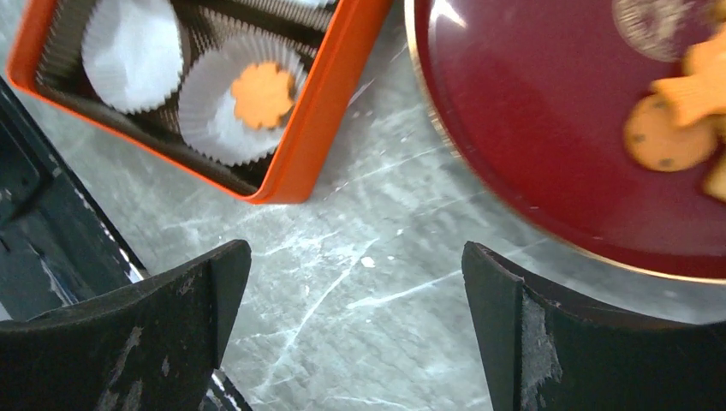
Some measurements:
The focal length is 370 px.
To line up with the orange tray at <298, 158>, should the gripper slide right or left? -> left
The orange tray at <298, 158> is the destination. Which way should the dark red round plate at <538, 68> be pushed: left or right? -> left
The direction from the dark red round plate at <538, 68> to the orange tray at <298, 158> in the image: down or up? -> down
